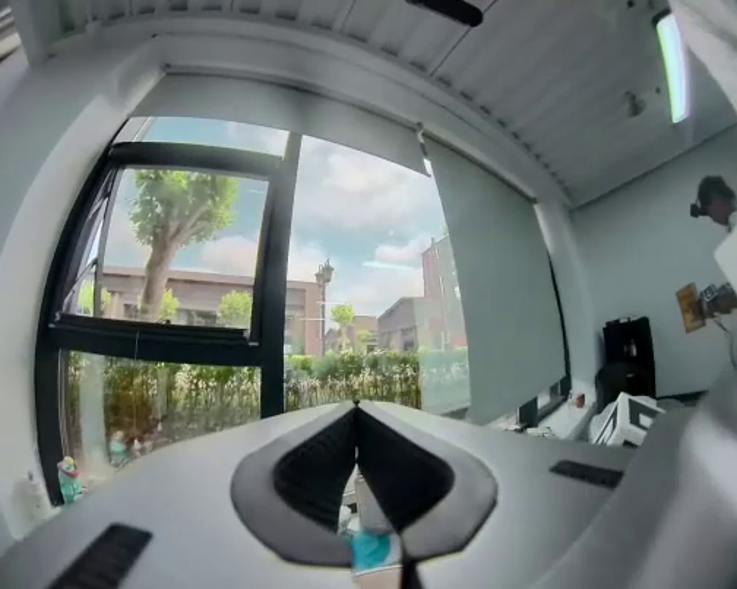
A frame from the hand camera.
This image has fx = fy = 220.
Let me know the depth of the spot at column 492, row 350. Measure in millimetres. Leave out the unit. 1094
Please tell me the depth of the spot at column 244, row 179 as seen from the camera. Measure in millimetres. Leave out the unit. 831
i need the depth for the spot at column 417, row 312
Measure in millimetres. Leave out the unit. 1023
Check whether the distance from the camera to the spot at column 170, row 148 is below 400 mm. no
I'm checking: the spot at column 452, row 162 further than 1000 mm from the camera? yes
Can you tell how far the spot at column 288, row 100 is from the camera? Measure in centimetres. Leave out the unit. 92.2
